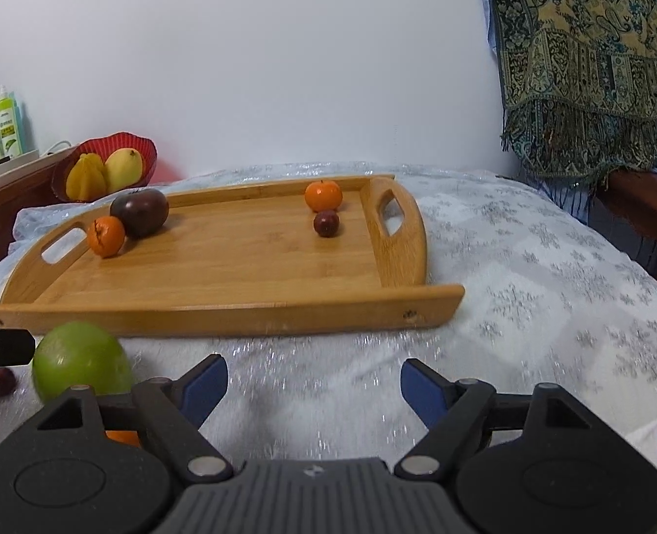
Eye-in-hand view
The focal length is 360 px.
Let me know the depth of the cloth-covered table located at (540,275). Give it in centimeters. Number only.

25.7

Which one is less deep in the scene, the green apple located at (82,370) or the spot at (253,486)?

spot at (253,486)

Looking at this photo, what's the depth of the spot at (183,10)? Give it in centimeters. Number only.

56.5

What is the Euclidean distance between the green apple located at (82,370) and the cloth-covered table located at (540,275)? Give it in centimeters. Number only.

31.4

The spot at (48,262) and the spot at (280,113): which is further from the camera?

spot at (280,113)

Please tell me the depth of the spot at (266,406) as seen from the camera. Give it in centimeters. Number only.

17.3

How far off is the spot at (509,63) from whoever took this picture? Give it in centimeters. Number only.

57.0

How far off is the spot at (206,164) from whoever took this picture? Give it in centimeters. Number only.

72.7

